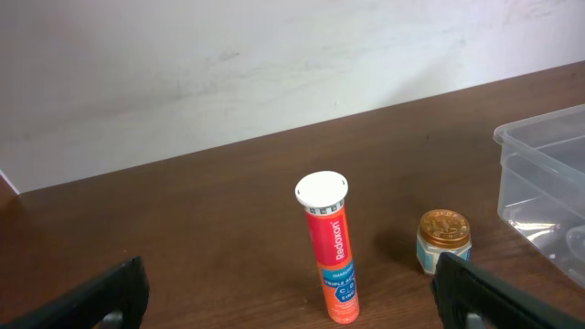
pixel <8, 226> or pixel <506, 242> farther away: Pixel <8, 226>
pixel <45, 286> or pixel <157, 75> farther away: Pixel <157, 75>
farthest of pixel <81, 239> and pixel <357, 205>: Pixel <81, 239>
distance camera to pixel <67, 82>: 54 centimeters
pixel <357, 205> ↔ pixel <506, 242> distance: 16 centimeters
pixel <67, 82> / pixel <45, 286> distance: 36 centimeters
